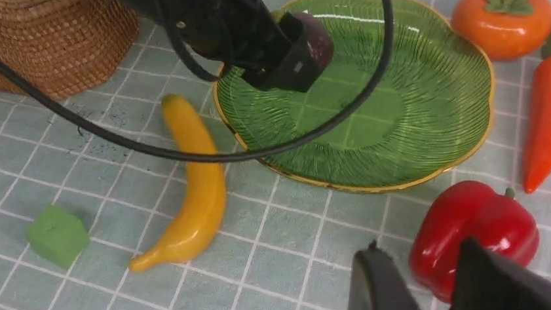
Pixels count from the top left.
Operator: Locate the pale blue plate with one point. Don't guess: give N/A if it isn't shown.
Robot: N/A
